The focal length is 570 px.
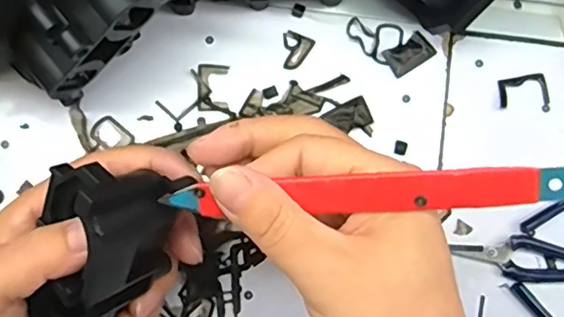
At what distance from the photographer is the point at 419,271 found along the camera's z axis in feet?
0.659

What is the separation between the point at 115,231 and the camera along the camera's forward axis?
0.716 ft

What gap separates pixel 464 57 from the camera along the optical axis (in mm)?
329

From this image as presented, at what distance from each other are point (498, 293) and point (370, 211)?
139mm

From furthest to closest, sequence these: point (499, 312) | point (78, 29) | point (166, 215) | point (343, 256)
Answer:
point (499, 312) → point (78, 29) → point (166, 215) → point (343, 256)

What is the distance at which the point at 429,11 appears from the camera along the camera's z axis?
30.6 centimetres

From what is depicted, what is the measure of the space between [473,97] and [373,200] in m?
0.146

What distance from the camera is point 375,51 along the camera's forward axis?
1.077 ft

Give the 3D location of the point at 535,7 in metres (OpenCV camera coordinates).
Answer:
(0.151, -0.090, 0.337)

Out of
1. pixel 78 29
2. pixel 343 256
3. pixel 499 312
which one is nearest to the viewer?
pixel 343 256

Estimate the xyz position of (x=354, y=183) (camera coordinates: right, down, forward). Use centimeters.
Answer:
(2.7, 0.9, 21.1)

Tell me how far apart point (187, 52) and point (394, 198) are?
0.569 ft

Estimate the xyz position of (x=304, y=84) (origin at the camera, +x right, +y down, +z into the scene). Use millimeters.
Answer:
(13, -43, 326)

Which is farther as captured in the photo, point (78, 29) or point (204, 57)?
point (204, 57)

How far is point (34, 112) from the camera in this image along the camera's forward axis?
327mm

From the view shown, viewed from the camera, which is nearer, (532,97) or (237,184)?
(237,184)

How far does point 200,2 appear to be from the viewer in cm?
33.6

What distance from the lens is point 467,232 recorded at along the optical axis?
1.025 ft

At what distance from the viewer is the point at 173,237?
0.256m

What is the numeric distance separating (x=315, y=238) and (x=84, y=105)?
185 millimetres

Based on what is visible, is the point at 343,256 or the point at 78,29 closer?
the point at 343,256

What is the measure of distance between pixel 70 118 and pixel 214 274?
121 millimetres

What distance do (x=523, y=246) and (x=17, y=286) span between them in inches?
9.89
